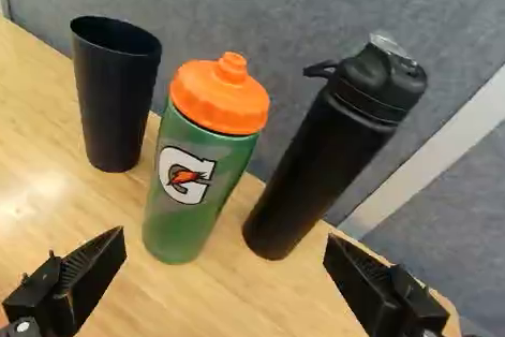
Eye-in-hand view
<question>What's the z-distance of the green bottle at pixel (218, 105) from the camera (centimeters)? Number only.</question>
<answer>15.5</answer>
<question>When you look at this photo, can you tell me which of the two, the black cup at pixel (118, 56) or the black bottle at pixel (372, 88), is positioned farther away from the camera that took it?</question>
<answer>black cup</answer>
<question>Jaw opening for the green bottle at pixel (218, 105) (centimeters)? Number only.</question>
<answer>6.8</answer>
<question>Does the black cup at pixel (118, 56) stretch wider than 3.5 centimetres?</question>
<answer>Yes</answer>
<question>Give an estimate of the overall length of the black cup at pixel (118, 56). [centimeters] Number only.</question>
<answer>17.6</answer>
